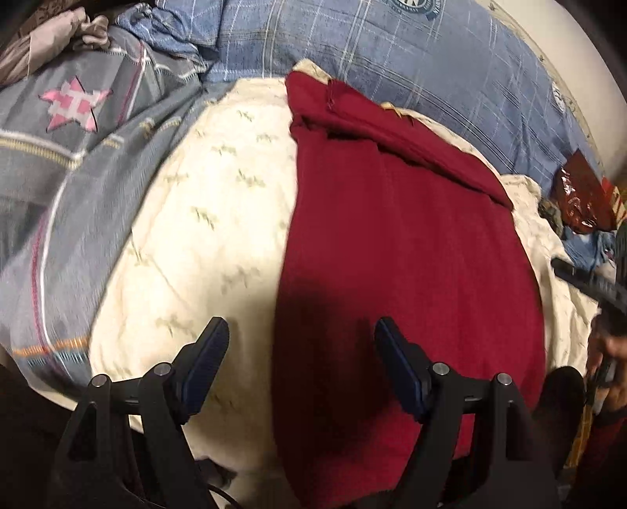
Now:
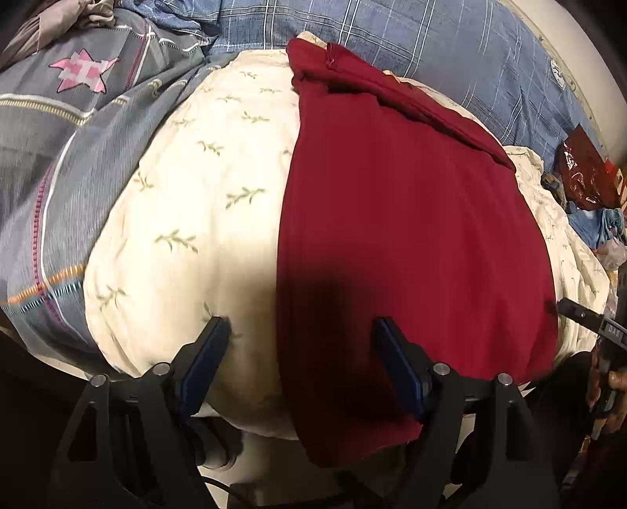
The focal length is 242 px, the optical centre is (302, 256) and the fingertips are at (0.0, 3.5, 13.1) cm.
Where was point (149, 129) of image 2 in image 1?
[141, 185]
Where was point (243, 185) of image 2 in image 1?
[239, 264]
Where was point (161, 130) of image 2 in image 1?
[154, 185]
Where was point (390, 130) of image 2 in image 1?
[389, 182]
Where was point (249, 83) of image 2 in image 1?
[246, 128]
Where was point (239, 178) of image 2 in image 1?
[234, 256]
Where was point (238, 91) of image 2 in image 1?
[234, 138]
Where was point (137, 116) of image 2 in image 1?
[129, 166]
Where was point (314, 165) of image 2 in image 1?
[310, 238]
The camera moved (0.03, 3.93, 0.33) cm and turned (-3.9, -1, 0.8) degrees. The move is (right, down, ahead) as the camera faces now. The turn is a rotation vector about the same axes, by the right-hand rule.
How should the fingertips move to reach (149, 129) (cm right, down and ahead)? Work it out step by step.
Same point in image 1: (141, 185)
Lens distortion: too large to triangulate
Depth by eye ≈ 14.7 cm
Right of the camera ≈ -12.4 cm
Down from the camera ≈ -10.3 cm
From the fingertips = (right, down, depth) - fingertips = (-12.4, -10.3, 14.7) - (0.0, 3.5, 13.1) = (-12.4, -13.8, 1.6) cm
Between the fingers? no
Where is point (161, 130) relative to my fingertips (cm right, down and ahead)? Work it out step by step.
Same point in image 1: (154, 185)
Lens distortion: too large to triangulate
Depth by eye ≈ 15.5 cm
Right of the camera ≈ -11.6 cm
Down from the camera ≈ -10.4 cm
From the fingertips = (right, down, depth) - fingertips = (-11.6, -10.4, 15.5) - (0.0, 3.5, 13.1) = (-11.6, -13.9, 2.4) cm
Between the fingers? no
